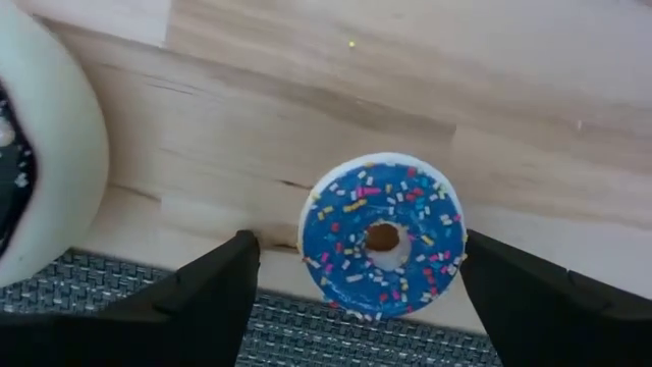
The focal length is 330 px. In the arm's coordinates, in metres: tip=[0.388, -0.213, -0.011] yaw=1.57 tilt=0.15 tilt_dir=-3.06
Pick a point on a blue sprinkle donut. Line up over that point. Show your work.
Blue sprinkle donut: at (384, 237)
Going straight down, the gripper lands at: (361, 242)
Offset right in the image ≈ 0.006 m
Offset up in the image ≈ 0.006 m
Image right, in the arm's axes = (cos(yaw), sin(yaw)) = (cos(1.57), sin(1.57)) = (0.001, 1.000)
Image up, in the arm's axes = (-sin(yaw), cos(yaw)) = (-1.000, 0.001)
Move = offset right * image right + offset up * image up = 0.006 * (0.001, 1.000) + 0.006 * (-1.000, 0.001) = (-0.006, 0.006) m
New position = tip + move = (0.388, -0.213) + (-0.006, 0.006) = (0.382, -0.207) m
Distance to move = sqrt((-0.006)^2 + 0.006^2) = 0.008 m
Lined up before the move (within 0.02 m)? 0.008 < 0.02, so yes
